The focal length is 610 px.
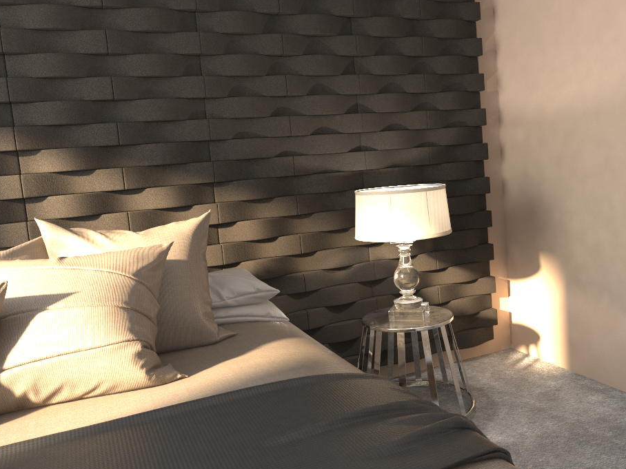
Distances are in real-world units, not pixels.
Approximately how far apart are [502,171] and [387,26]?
1129 millimetres

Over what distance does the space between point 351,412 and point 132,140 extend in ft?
5.95

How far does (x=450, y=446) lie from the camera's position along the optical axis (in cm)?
132

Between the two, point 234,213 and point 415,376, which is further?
point 415,376

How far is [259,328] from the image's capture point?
2449 mm

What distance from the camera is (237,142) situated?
2961mm

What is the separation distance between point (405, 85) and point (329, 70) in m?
0.46

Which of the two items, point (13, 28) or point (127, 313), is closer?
point (127, 313)

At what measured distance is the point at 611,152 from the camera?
281cm

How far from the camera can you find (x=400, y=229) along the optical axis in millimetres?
2658

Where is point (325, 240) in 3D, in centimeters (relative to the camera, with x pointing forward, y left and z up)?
(318, -6, -3)

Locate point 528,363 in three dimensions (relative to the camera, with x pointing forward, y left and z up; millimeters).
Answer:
(3435, -1249, -754)

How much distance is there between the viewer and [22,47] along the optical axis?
8.60ft

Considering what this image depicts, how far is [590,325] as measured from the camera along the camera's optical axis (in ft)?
10.1

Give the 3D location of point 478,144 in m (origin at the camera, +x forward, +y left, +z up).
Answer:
(3.45, -0.96, 0.53)

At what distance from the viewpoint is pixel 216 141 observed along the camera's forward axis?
116 inches

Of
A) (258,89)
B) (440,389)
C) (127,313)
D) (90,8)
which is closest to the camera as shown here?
(127,313)

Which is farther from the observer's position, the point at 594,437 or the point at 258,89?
the point at 258,89

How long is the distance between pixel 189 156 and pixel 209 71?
418mm

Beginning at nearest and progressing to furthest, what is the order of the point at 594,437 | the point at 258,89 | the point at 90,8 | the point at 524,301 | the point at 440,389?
1. the point at 594,437
2. the point at 90,8
3. the point at 258,89
4. the point at 440,389
5. the point at 524,301

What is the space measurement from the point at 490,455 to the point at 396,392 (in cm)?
41

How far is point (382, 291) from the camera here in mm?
3328

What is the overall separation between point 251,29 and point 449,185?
1375 millimetres
